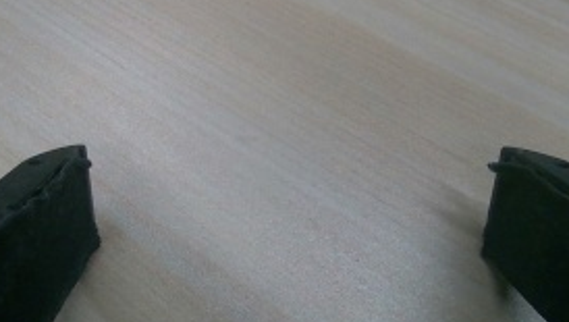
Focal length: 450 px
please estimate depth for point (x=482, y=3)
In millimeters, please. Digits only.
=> 138
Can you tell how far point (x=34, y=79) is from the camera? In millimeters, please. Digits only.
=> 115
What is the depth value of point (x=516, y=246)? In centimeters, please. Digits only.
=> 8.3
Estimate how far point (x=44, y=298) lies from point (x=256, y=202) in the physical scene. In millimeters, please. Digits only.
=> 50
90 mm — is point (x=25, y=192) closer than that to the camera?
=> Yes
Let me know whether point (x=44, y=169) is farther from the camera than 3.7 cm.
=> Yes
